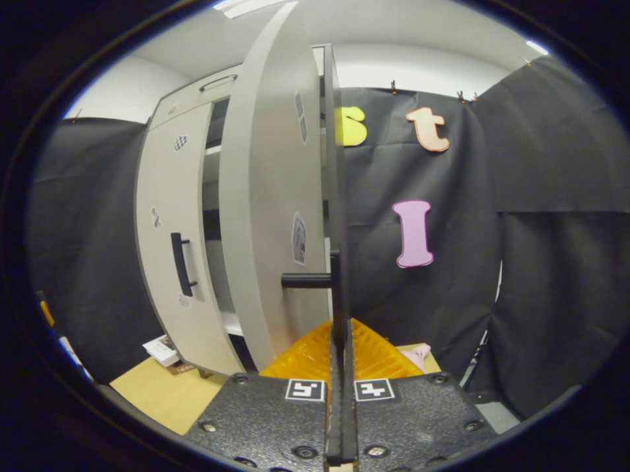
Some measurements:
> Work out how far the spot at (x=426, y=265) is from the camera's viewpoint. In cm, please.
82.4 centimetres
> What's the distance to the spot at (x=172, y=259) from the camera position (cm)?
40.0 centimetres
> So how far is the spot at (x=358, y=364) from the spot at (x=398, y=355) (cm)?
2.1 centimetres
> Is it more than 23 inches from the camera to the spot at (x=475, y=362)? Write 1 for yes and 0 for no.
1
